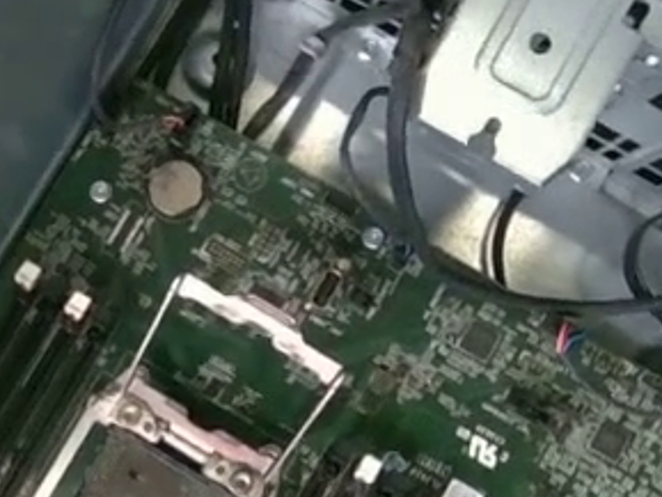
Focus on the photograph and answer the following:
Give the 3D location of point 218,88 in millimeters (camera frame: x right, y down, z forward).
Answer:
(-43, -61, 349)

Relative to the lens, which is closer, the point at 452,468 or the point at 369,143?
the point at 452,468

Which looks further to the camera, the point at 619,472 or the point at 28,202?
the point at 619,472

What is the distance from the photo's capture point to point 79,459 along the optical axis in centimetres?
31.2

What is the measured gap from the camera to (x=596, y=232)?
0.362m

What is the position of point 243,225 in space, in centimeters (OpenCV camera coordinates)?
(-3.2, -0.8, 33.3)

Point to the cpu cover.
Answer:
[264,319]

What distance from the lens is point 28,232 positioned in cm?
32.3

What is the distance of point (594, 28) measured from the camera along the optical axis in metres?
0.270

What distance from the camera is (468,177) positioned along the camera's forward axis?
359 mm

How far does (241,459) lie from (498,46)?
0.156 m

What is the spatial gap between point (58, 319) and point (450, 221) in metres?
0.151

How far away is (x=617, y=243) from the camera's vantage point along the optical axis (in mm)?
363

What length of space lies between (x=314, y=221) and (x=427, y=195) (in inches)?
1.87

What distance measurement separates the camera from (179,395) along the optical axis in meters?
0.322

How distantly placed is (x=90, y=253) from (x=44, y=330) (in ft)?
0.108

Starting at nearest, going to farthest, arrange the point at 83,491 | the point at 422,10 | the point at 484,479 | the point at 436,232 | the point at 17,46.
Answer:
the point at 17,46 < the point at 422,10 < the point at 83,491 < the point at 484,479 < the point at 436,232

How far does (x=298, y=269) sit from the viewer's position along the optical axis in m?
0.333
